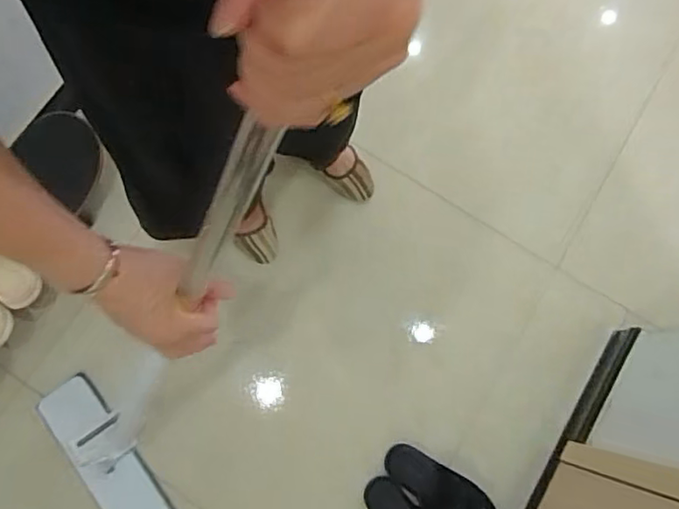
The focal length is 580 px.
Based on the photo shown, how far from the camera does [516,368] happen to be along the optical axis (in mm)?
1235

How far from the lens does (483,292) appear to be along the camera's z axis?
4.186 feet

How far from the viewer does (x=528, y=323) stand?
4.099ft

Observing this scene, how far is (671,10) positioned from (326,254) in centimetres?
106.4

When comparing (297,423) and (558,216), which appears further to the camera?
(558,216)

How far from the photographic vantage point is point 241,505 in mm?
1082

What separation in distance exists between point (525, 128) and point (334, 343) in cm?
67.7

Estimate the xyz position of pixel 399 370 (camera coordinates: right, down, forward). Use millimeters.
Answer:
(124, 241, 1221)

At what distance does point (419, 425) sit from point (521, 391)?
0.740 feet

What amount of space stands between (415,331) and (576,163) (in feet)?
1.761

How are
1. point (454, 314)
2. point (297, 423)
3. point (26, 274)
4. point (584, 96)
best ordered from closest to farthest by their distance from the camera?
point (26, 274) → point (297, 423) → point (454, 314) → point (584, 96)

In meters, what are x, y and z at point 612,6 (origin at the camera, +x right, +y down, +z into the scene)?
(0.706, -0.642, 1.489)

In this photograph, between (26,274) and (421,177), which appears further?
(421,177)

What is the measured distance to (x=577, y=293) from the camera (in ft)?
4.068

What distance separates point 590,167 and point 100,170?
3.485ft

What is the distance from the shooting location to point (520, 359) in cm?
123.8

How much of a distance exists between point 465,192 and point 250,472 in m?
0.741

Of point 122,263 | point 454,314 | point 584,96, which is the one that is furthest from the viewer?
point 584,96

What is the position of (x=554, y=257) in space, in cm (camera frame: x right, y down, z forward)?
(46.4, 0.5, 126.6)

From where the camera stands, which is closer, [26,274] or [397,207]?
[26,274]

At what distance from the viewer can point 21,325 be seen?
1.148 m

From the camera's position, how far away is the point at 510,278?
127.6cm

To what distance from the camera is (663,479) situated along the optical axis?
98.3 cm
